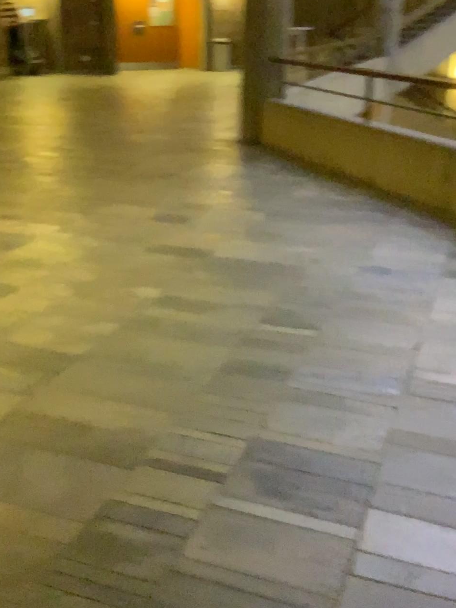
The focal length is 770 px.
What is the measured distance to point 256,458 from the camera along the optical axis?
261 centimetres

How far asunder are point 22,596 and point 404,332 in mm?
2219

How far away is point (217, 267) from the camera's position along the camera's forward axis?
438cm

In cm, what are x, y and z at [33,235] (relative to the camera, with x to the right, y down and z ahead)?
(-123, -43, 481)

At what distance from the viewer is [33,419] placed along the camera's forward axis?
279cm

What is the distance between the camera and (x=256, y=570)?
2.10 metres

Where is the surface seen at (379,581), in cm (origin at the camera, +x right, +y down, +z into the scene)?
(40, 73, 207)

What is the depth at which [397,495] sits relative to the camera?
2436mm

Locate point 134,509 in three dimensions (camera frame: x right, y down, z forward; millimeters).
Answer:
(-283, 618, 2324)

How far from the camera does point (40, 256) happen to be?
4.46m

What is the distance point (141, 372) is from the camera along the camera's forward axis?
316cm

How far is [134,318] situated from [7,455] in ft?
4.05

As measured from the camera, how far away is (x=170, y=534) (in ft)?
7.30

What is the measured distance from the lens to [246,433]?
108 inches
